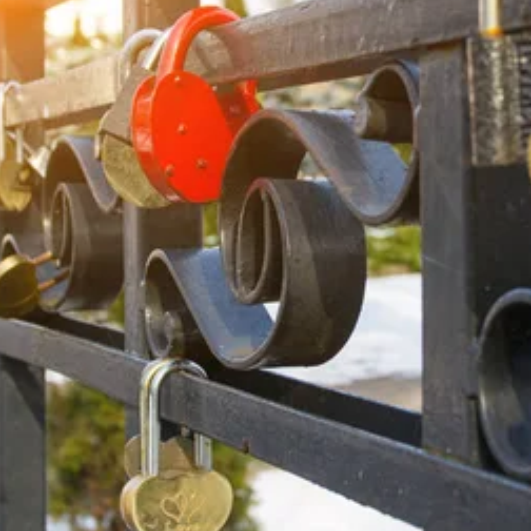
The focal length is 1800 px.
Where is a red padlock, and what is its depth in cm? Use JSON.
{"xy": [188, 116], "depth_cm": 97.1}
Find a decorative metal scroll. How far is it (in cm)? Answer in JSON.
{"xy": [291, 232], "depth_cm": 89.2}
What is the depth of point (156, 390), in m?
1.017
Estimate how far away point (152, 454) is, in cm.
101.7
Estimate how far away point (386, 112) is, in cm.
84.0
